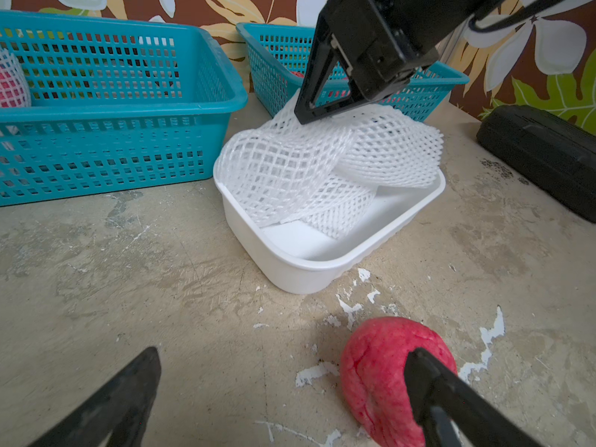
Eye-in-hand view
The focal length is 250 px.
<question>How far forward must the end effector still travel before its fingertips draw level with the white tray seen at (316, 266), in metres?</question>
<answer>The forward offset of the white tray seen at (316, 266) from the gripper's fingertips along the gripper's axis is 0.084 metres.</answer>
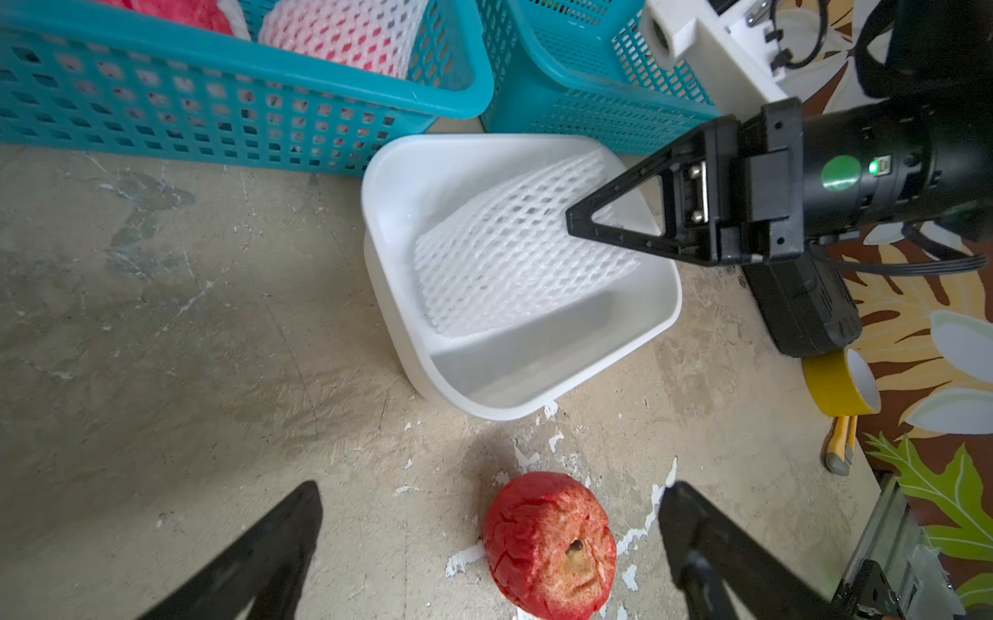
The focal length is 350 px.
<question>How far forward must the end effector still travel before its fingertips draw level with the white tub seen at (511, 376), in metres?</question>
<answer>The forward offset of the white tub seen at (511, 376) from the gripper's fingertips along the gripper's axis is 0.147 metres.</answer>
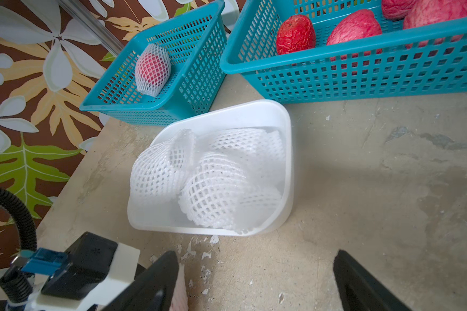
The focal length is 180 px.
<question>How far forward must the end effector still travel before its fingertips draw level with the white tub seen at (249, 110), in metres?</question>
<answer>The forward offset of the white tub seen at (249, 110) from the gripper's fingertips along the gripper's axis is 0.195 metres.</answer>
